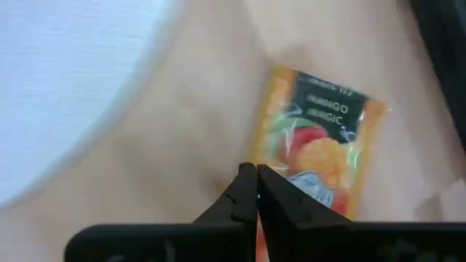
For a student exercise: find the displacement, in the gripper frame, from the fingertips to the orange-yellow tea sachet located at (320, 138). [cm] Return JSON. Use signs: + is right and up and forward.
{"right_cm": 3.5, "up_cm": 0.9, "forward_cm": 2.0}
